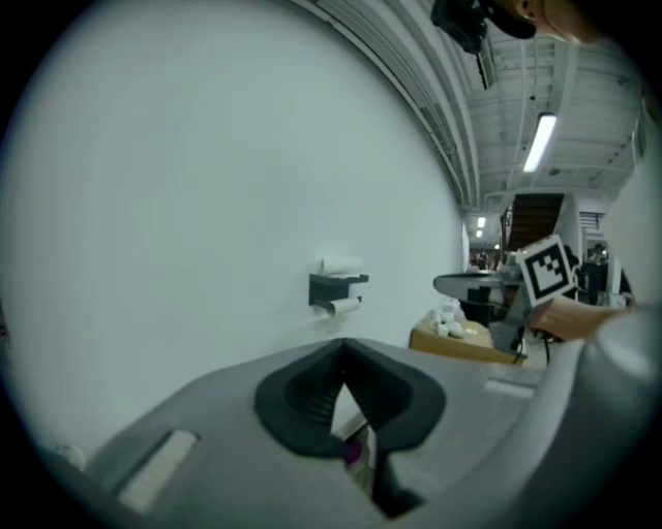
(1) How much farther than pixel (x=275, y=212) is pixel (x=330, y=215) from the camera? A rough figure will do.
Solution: 11 cm.
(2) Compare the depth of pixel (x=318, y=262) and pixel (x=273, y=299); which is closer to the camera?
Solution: Pixel (x=273, y=299).
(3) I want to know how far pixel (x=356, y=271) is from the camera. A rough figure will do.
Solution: 44 cm.
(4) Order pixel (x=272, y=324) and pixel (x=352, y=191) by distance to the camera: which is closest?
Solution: Pixel (x=272, y=324).
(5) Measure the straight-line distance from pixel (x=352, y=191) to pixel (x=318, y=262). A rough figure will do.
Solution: 29 cm.
